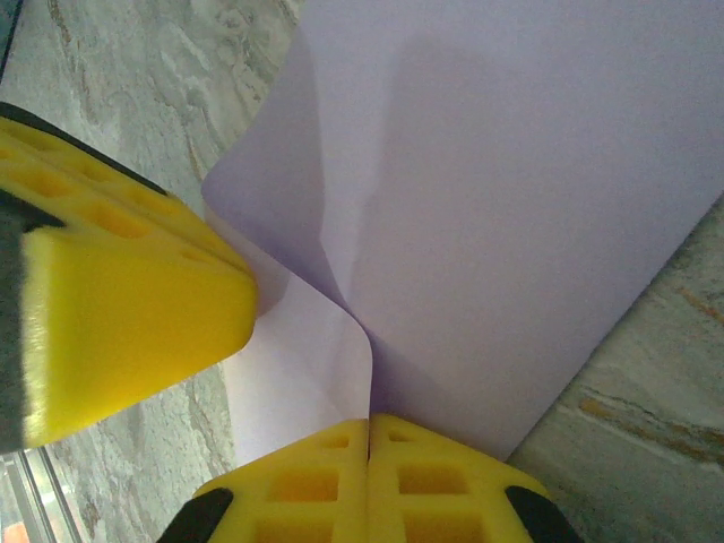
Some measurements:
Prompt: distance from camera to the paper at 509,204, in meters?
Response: around 0.08 m

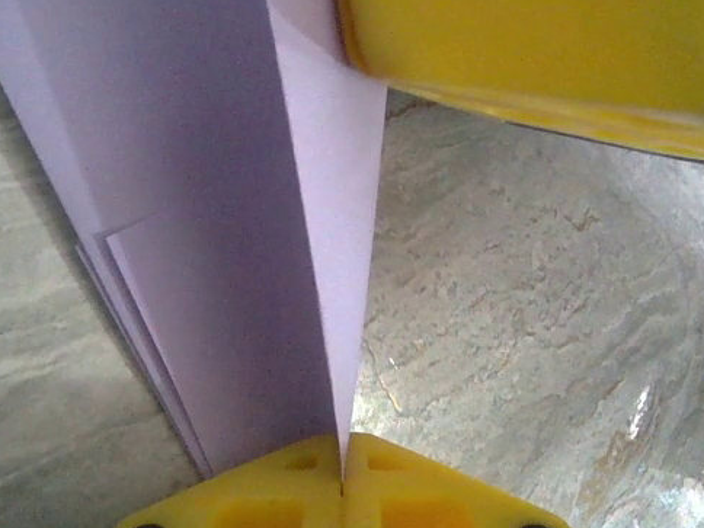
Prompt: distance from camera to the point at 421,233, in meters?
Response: around 0.11 m

